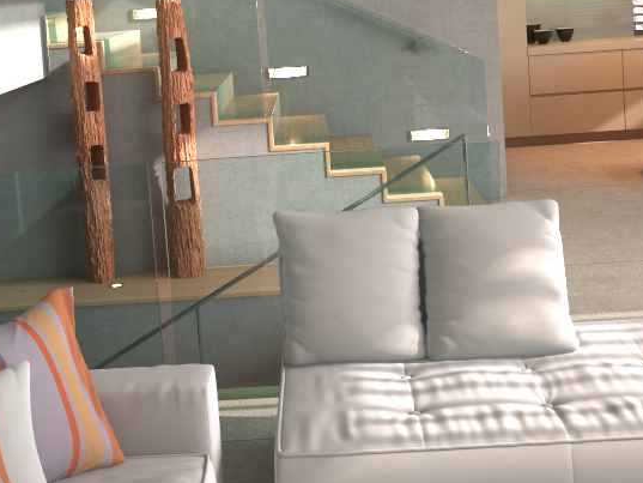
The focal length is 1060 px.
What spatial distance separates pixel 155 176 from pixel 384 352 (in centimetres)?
301

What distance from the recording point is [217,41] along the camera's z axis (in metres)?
6.13

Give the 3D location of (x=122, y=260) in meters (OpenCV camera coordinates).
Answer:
(-0.79, 0.08, 4.25)

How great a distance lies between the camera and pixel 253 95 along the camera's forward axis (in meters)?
6.21

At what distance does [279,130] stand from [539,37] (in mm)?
4320

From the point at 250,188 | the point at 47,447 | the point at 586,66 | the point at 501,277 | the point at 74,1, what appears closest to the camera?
the point at 47,447

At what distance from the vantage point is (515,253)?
3.52m

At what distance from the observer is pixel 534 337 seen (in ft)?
11.5

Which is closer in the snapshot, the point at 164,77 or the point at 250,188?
the point at 250,188

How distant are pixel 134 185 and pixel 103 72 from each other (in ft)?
6.94

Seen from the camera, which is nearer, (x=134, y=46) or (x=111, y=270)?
(x=111, y=270)

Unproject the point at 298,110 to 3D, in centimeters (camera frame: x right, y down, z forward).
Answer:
(-13, -77, 623)

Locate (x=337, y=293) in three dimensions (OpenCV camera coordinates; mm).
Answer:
(49, 163, 3514)

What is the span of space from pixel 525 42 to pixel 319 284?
6.52m

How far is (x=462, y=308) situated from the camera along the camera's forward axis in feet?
11.6

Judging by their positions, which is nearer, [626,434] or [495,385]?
[626,434]

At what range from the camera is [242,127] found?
6.16 meters

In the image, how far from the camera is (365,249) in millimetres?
3526

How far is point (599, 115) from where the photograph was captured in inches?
379

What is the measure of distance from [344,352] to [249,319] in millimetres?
837

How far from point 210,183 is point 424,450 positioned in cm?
161

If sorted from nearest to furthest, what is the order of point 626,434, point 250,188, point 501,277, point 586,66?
point 626,434, point 501,277, point 250,188, point 586,66

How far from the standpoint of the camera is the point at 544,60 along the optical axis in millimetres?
9513
